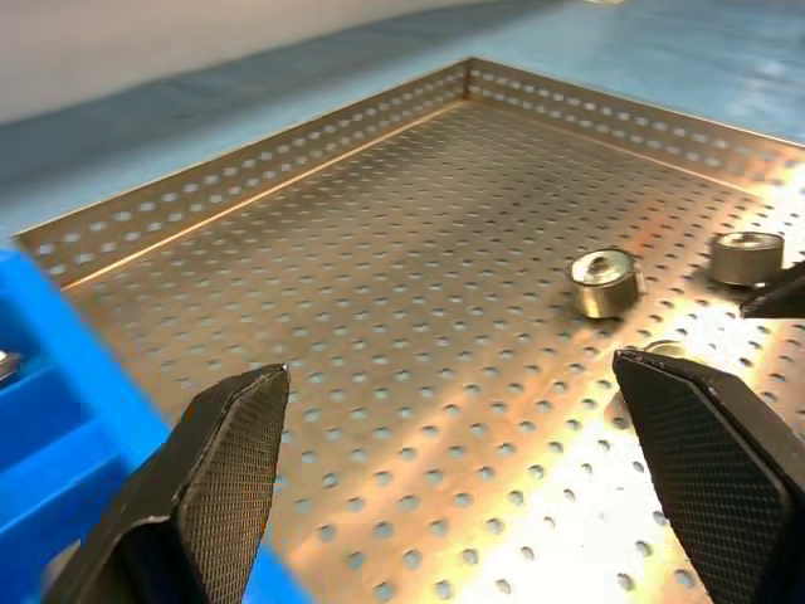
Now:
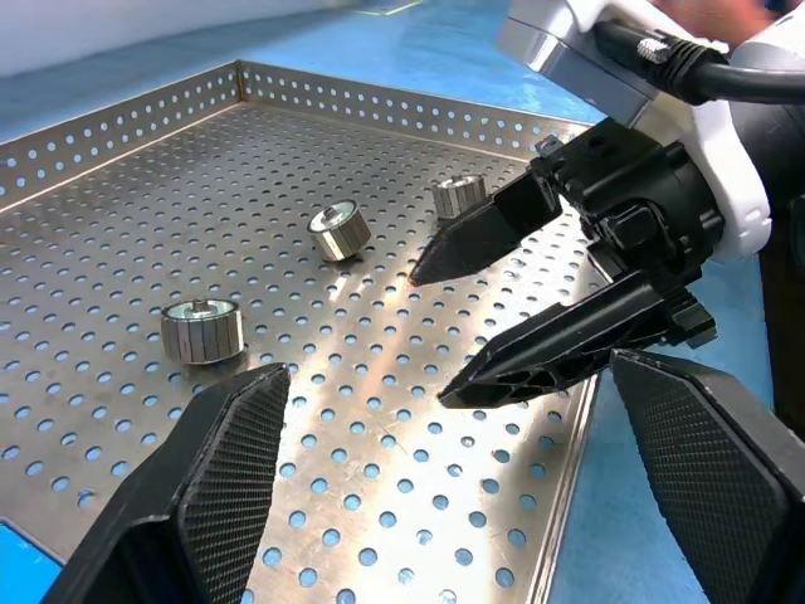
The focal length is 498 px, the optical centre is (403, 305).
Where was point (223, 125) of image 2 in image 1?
[445, 126]
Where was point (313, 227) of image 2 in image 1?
[576, 275]
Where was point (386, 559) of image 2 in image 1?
out of view
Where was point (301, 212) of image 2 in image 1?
[544, 244]
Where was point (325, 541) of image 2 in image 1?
out of view
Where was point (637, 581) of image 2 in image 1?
out of view
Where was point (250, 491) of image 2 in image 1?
on the gripper
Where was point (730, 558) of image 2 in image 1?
on the gripper
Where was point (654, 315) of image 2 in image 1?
out of view
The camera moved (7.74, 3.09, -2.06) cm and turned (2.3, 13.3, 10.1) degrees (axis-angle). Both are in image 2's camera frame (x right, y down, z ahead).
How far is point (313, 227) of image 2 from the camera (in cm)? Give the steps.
Same point in image 1: (576, 275)
Lens distortion: small
Without the rotation = (576, 275) rotated by (-2.3, -13.3, -10.1) degrees = (449, 278)
Disparity in x = 449 - 313 = 136 px
Pixels from centre = 449 - 403 = 46 px
Depth = (focal length × move right - pixels from centre × move ahead) / disparity = (498 × 7.74 - 46 × (-2.06)) / 136 = (3854.52 - (-94.76)) / 136 = 3949.28 / 136 = 29.0 cm
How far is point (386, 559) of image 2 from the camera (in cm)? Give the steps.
Same point in image 1: out of view, so can't triangulate
Depth by eye ≈ 17.2 cm
